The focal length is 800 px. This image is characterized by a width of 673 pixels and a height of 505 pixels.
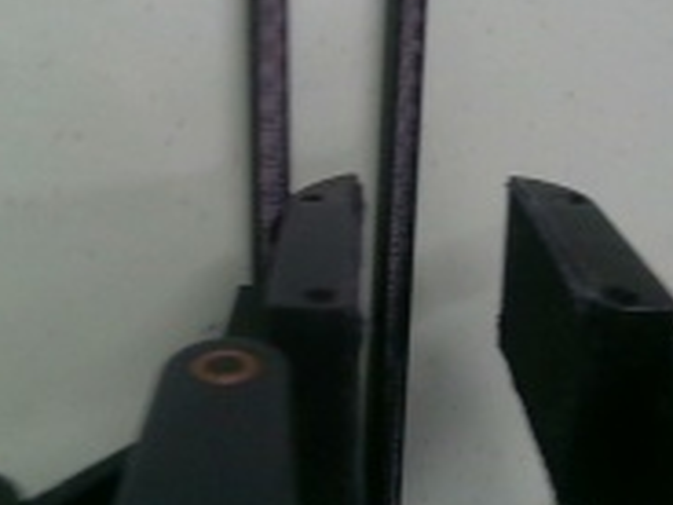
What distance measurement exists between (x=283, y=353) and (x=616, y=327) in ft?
0.101

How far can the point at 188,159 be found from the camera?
0.103m

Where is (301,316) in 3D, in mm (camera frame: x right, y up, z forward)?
(-3, -6, 72)

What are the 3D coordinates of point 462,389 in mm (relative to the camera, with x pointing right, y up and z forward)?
(18, -20, 116)

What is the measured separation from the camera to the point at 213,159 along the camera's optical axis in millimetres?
104

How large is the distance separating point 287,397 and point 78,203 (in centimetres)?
4.4

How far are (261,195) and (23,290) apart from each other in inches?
1.24

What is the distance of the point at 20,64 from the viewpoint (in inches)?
3.80

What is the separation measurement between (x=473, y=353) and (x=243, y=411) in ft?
0.193

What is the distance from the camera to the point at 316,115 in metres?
0.111

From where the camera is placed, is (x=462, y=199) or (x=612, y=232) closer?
(x=612, y=232)

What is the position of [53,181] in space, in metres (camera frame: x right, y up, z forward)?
(-0.034, 0.009, 0.096)

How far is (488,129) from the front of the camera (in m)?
0.122

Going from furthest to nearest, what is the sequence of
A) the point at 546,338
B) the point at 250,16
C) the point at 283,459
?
the point at 250,16 > the point at 546,338 > the point at 283,459

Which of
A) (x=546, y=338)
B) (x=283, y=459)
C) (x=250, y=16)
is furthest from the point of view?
(x=250, y=16)

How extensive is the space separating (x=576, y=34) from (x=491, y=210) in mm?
36

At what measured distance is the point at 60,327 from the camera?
9.5 centimetres

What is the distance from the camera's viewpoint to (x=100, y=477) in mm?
69

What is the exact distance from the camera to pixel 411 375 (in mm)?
112

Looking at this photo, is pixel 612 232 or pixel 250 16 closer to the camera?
pixel 612 232

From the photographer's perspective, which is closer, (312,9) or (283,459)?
(283,459)

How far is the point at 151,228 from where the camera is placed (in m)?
0.100

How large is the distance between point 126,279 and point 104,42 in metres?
0.030
